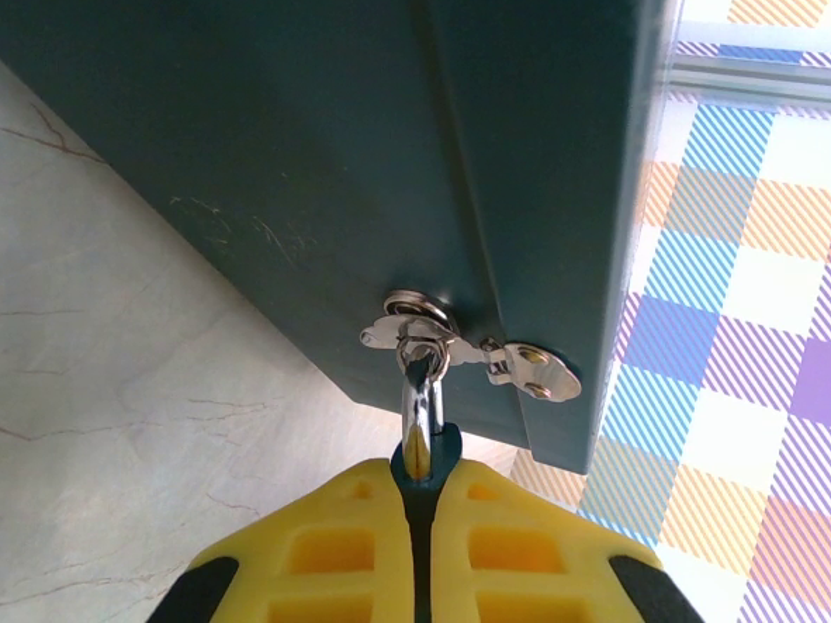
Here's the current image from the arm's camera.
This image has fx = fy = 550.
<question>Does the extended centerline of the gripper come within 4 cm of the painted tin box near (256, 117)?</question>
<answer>No</answer>
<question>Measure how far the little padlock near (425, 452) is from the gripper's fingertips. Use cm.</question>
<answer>I estimate 1.2 cm.</answer>
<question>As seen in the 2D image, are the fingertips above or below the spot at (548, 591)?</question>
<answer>In the 2D image, the fingertips are above the spot at (548, 591).</answer>
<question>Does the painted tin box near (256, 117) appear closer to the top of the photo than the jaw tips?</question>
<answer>Yes.</answer>
